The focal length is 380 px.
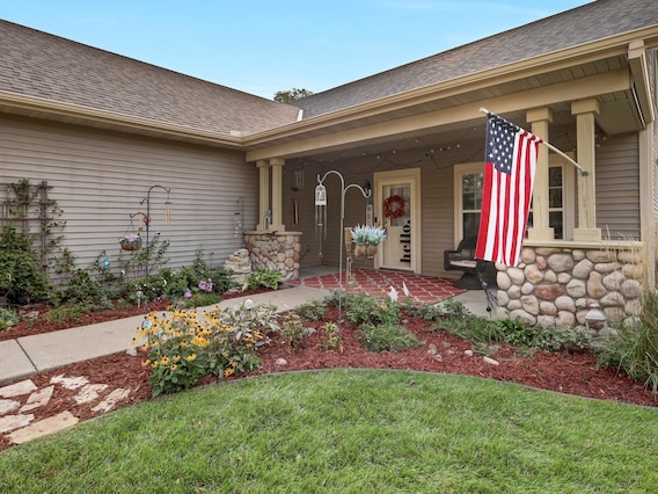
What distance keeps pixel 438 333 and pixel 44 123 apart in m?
5.58

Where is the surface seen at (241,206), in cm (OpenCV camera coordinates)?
(-168, -77, 728)

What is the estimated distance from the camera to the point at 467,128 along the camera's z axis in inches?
194

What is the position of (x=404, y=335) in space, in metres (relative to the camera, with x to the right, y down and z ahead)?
(0.70, 0.82, 3.50)

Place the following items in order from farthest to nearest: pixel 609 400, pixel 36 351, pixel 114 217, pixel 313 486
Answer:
pixel 114 217 > pixel 36 351 > pixel 609 400 > pixel 313 486

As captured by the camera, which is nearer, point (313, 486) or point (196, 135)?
point (313, 486)

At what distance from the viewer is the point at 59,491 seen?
1.53m

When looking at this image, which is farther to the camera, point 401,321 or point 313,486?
point 401,321

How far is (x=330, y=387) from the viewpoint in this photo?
2.46 m

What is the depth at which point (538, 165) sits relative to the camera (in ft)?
13.0

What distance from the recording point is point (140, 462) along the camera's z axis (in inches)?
67.0

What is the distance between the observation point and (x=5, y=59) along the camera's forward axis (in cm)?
536

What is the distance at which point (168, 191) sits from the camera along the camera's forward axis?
20.4 feet

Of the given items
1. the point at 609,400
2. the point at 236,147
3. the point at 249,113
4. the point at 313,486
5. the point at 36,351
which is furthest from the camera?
the point at 249,113

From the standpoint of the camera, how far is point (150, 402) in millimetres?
2275

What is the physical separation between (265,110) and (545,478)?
8.97 metres

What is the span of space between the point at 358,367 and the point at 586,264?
2388mm

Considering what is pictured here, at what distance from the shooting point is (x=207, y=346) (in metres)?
2.71

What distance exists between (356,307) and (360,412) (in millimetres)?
1882

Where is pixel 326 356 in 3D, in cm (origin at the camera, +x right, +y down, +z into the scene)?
(-2, 88, 307)

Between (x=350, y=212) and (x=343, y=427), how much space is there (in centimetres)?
669

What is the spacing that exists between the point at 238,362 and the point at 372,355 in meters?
1.09

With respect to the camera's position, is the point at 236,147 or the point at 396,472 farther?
the point at 236,147
